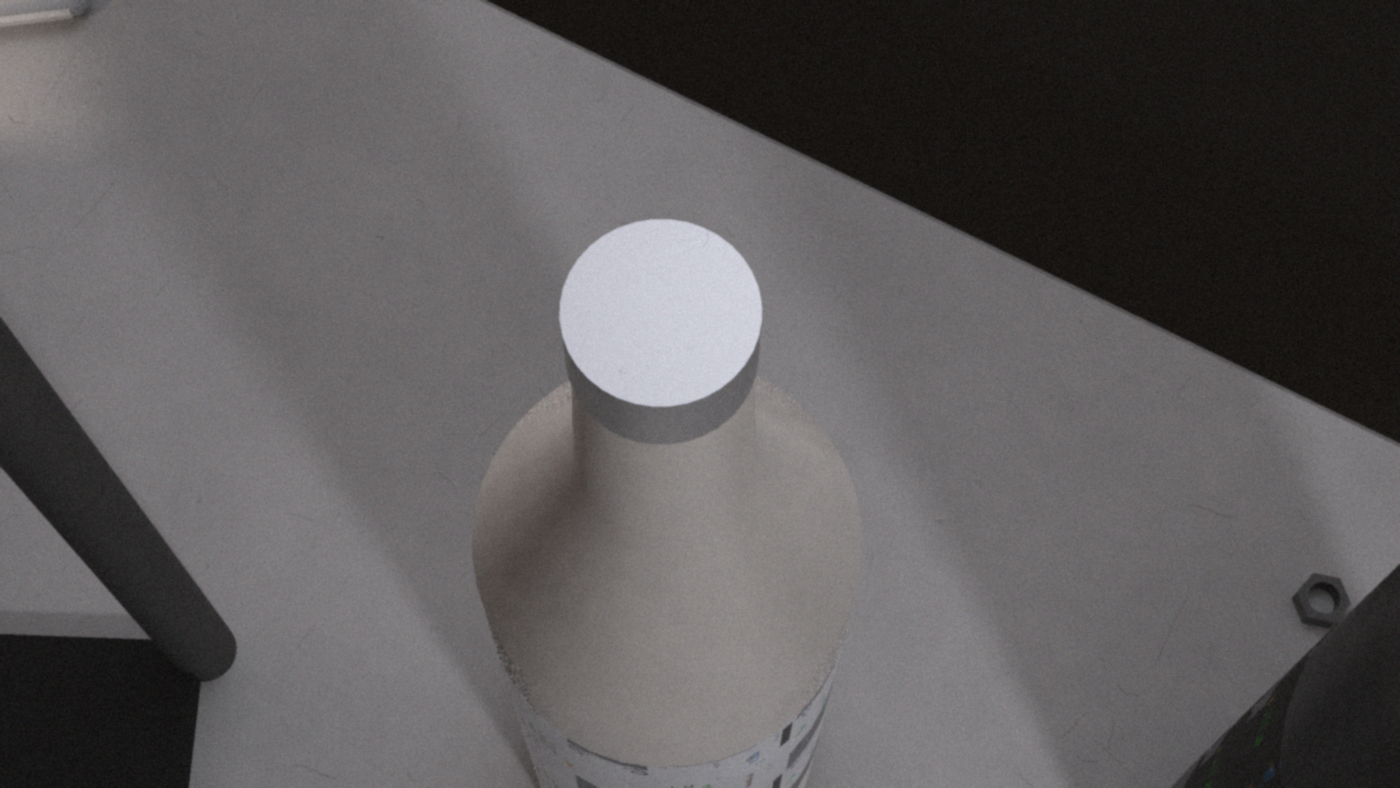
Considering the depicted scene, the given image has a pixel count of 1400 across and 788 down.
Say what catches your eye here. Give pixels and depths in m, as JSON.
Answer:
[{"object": "nut", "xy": [1332, 589], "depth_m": 0.636}]

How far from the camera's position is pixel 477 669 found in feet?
2.07

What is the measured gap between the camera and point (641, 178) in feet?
2.24

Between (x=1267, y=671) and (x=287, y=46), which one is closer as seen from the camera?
(x=1267, y=671)

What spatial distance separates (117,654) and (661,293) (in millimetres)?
327

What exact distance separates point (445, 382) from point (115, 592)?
0.14 meters

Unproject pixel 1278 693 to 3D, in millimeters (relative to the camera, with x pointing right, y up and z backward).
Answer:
(123, -64, -492)

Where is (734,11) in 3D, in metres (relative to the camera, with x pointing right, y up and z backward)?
(0.018, 0.195, -1.184)

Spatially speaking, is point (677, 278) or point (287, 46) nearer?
point (677, 278)

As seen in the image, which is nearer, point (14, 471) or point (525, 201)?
point (14, 471)

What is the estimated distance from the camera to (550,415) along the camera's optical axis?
0.43m

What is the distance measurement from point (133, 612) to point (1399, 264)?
0.70 metres

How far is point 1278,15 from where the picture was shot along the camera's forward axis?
3.123 feet

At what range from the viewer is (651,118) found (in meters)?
0.69

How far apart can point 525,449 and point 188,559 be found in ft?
0.78

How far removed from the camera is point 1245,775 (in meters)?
0.50

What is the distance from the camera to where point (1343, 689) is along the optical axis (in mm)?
424

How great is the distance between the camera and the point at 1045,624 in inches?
25.06
